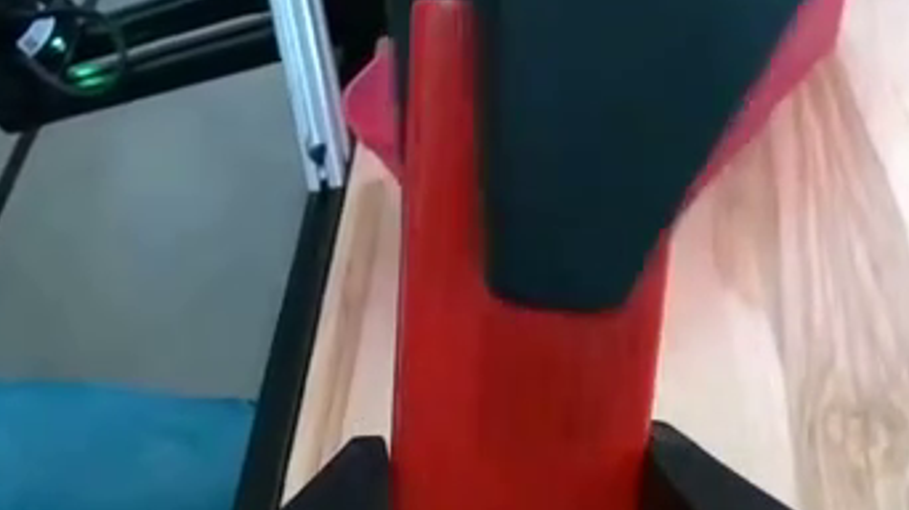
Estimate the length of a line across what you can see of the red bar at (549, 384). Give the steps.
Real size ≈ 2.8 cm
Opposite edges: (398, 379), (653, 388)
Size in the image = √((653 − 398)² + (388 − 379)²) = 255 px
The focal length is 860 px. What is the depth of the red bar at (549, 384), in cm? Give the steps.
Depth = focal length × real size ÷ size in the image = 860 × 2.8 ÷ 255 = 9.4 cm
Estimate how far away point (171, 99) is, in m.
2.06
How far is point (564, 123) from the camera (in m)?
0.07
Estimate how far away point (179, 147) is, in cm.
192.7
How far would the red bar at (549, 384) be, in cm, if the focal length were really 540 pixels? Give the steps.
Depth = focal length × real size ÷ size in the image = 540 × 2.8 ÷ 255 = 5.9 cm
